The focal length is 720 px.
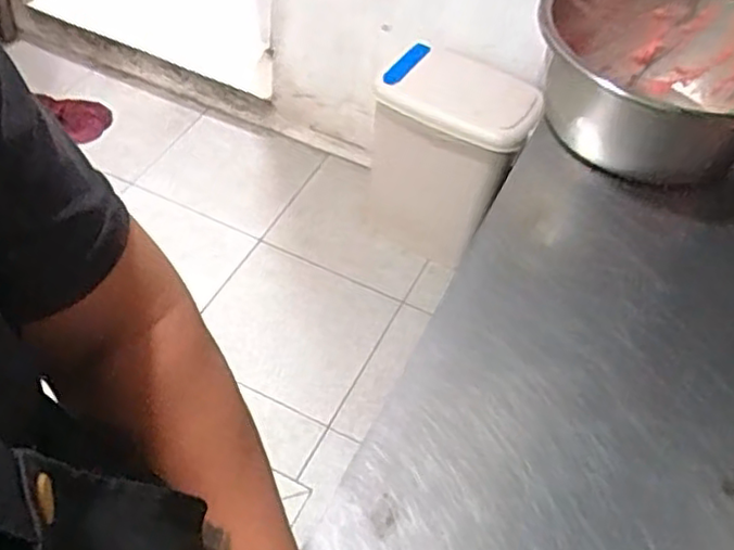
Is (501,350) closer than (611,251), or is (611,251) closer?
(501,350)

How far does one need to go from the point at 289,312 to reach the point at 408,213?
1.392 ft

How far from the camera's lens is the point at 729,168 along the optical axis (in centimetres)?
88.3

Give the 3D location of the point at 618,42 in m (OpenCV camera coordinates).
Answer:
(0.300, -0.277, 0.935)

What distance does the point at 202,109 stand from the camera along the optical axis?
2.100 m

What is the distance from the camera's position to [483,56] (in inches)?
67.69

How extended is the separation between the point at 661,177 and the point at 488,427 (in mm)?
388

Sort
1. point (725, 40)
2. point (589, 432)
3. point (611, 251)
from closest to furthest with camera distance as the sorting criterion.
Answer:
1. point (589, 432)
2. point (611, 251)
3. point (725, 40)

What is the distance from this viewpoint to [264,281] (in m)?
1.745

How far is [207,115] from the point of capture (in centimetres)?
209.3

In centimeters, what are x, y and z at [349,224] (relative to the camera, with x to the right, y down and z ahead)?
(-5.1, -12.7, 186.9)

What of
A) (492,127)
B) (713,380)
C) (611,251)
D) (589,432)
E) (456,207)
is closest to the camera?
(589,432)

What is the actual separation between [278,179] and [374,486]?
148.6 centimetres

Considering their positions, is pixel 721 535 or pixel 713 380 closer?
pixel 721 535

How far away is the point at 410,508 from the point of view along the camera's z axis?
53.7 cm

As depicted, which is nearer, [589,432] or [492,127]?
[589,432]

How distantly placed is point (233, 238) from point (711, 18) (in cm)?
118.3

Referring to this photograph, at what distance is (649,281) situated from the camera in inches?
29.52

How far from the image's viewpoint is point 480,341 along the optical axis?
2.138 ft

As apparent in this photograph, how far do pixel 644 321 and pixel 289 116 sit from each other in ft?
4.768

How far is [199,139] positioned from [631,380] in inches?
65.32

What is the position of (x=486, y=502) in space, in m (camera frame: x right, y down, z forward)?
(0.091, 0.175, 0.548)

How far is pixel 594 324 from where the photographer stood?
27.43 inches
